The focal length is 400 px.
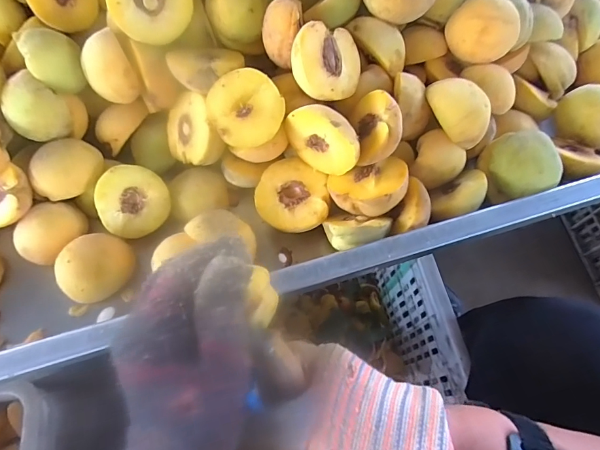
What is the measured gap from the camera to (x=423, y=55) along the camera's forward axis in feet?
1.37

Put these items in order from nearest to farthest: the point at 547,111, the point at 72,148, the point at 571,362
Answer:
1. the point at 571,362
2. the point at 72,148
3. the point at 547,111

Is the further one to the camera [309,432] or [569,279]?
[569,279]

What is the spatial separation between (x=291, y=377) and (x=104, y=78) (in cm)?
31.3

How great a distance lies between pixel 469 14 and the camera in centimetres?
38.4

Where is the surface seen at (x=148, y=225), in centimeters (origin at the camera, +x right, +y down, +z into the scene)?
(-14.8, 0.0, 39.1)

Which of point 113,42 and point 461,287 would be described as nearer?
point 113,42

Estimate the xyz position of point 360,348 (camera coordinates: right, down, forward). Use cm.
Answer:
(10.8, 21.7, 70.4)

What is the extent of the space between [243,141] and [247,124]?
0.02 m

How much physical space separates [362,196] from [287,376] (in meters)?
0.17

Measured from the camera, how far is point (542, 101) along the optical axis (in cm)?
43.4

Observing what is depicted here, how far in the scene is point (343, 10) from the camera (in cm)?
38.4

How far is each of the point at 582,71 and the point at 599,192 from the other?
0.20 m

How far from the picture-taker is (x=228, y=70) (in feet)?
1.15

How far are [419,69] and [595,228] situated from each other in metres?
0.58

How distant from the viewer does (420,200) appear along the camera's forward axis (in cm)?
35.8

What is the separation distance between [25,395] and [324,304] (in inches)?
17.66

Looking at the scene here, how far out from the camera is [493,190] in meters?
0.40

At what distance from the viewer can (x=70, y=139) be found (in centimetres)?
38.7

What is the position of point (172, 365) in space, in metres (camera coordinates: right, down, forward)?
(-0.062, 0.069, 0.197)

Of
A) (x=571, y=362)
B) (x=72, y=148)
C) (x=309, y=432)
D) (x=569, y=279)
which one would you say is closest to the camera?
(x=309, y=432)

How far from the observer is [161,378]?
0.20 m
